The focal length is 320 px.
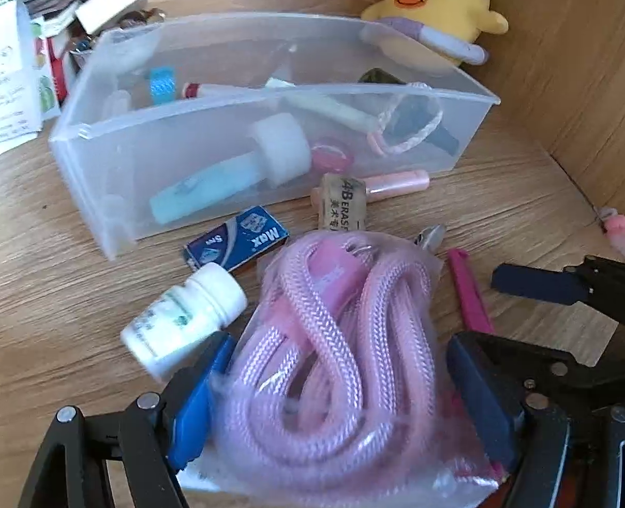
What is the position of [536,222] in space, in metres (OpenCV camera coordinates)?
(0.186, -0.027, 0.219)

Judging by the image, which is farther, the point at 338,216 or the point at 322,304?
the point at 338,216

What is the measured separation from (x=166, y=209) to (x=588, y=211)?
0.390 metres

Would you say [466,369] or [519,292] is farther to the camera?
[519,292]

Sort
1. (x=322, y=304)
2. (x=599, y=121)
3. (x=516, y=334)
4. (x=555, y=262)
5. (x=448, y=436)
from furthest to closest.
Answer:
1. (x=599, y=121)
2. (x=555, y=262)
3. (x=516, y=334)
4. (x=322, y=304)
5. (x=448, y=436)

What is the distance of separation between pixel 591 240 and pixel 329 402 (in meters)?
0.302

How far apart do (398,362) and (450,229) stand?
12.5cm

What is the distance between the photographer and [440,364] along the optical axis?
101mm

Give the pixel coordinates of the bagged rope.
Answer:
(339, 363)

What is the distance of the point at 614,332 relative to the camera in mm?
162

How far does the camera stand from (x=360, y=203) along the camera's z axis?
6.60 inches

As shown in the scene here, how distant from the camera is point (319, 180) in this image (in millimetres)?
183

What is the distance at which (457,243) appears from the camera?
0.188 meters

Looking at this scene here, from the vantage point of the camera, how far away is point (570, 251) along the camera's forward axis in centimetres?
20.6

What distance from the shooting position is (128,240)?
0.486 ft

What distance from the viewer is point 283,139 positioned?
0.472 ft

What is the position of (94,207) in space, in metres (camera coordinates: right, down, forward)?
(-0.099, -0.020, 0.119)

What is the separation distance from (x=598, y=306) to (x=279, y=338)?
172 mm
